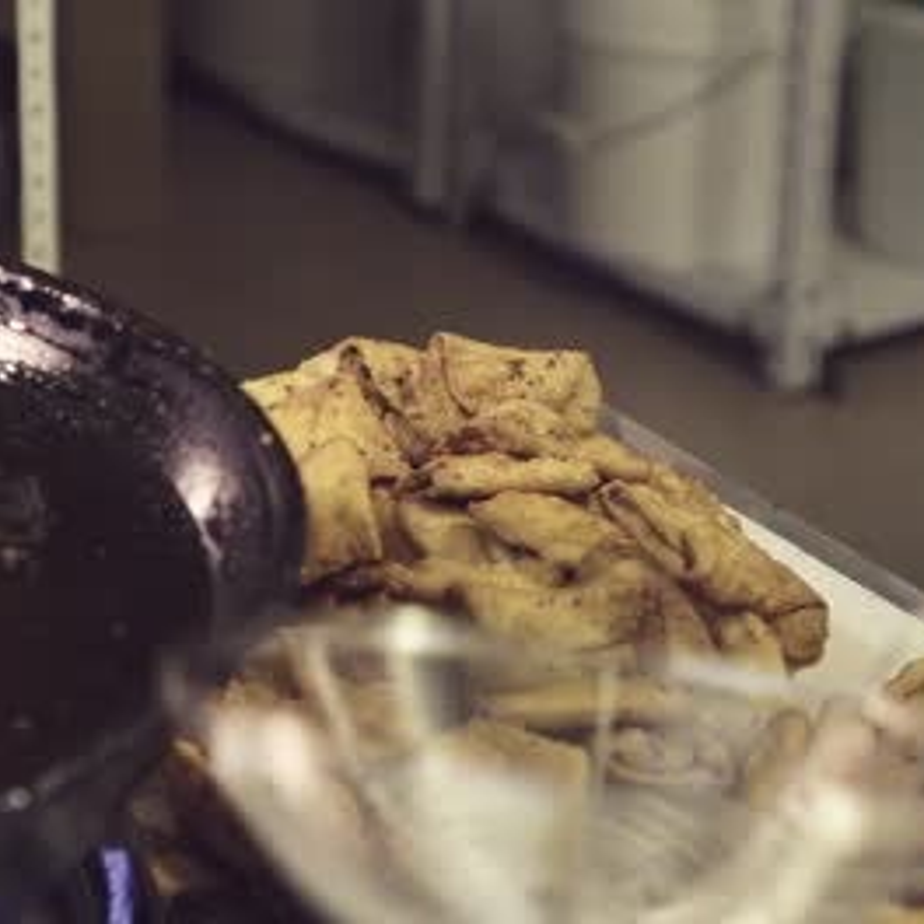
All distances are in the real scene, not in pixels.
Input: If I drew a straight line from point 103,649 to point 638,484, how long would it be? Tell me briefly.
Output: Around 0.3 metres, point to point.
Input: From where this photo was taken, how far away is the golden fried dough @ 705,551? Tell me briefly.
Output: That's 1.6 metres.
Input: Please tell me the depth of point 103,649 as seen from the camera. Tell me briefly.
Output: Depth: 1.3 metres.
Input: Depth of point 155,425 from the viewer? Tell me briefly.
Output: Around 1.4 metres.
